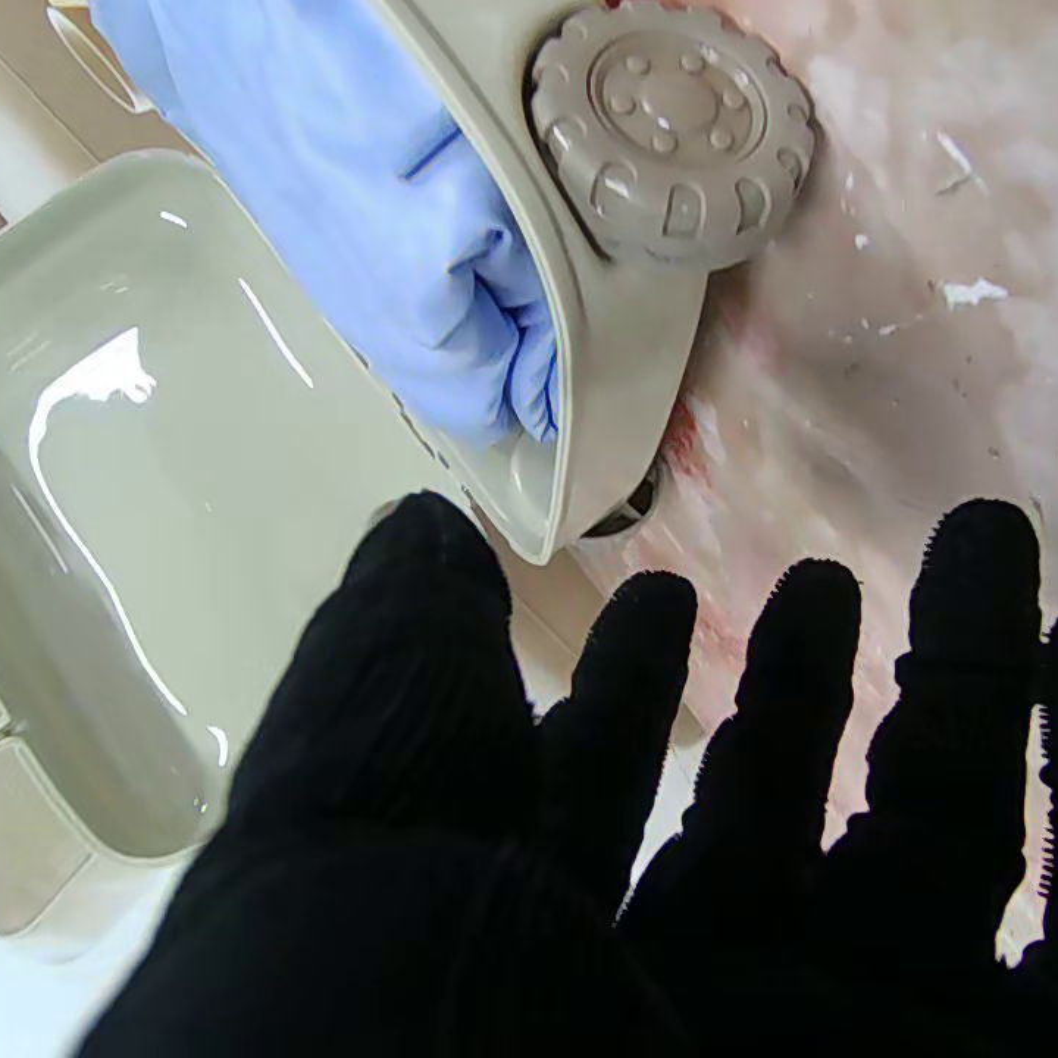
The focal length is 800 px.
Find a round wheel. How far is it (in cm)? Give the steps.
Position in the image: (673, 132)
Edges: (528, 116), (815, 154)
Apparent span = √((815 - 528)² + (154 - 116)²) = 290 px
True span ≈ 5.7 cm
Distance = focal length · true span / apparent span = 800 · 5.7 / 290 = 15.7 cm
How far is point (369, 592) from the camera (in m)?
0.076
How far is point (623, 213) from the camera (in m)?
0.147
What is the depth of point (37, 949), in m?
0.388
